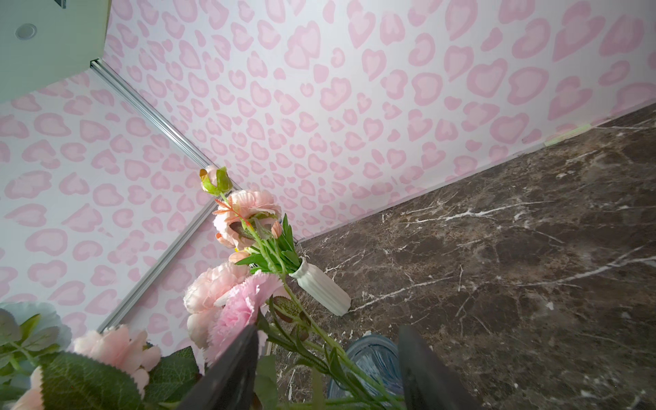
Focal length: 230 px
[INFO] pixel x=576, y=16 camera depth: 40 centimetres.
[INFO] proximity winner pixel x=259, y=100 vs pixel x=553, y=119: Pixel x=553, y=119.
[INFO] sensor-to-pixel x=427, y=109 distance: 58 centimetres.
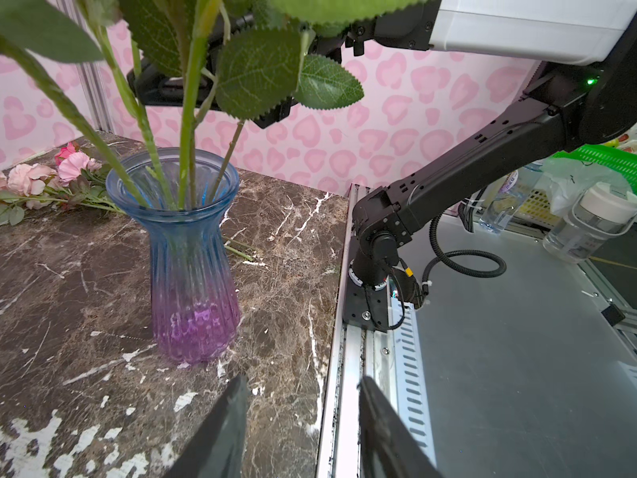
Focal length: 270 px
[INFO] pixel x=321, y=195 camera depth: 67 centimetres.
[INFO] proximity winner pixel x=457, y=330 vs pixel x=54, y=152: Pixel x=457, y=330.
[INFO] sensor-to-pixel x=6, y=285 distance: 34 centimetres.
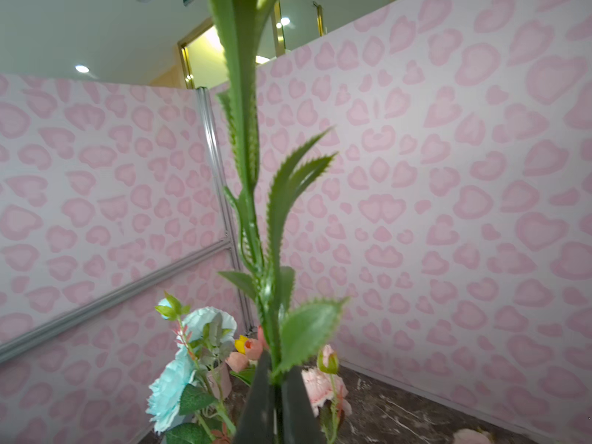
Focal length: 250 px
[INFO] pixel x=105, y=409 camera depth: 67 centimetres.
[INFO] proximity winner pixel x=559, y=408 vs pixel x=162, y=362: Pixel x=559, y=408.
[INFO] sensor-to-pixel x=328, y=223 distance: 79 centimetres.
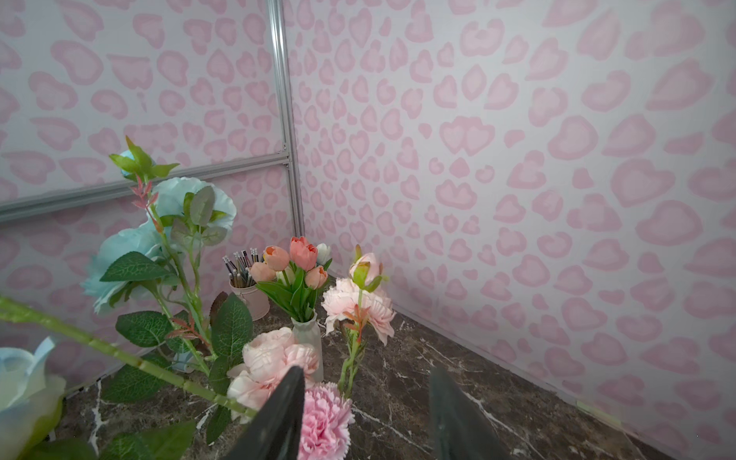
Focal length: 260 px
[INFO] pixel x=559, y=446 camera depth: 51 centimetres.
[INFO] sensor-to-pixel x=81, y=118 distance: 54 centimetres.
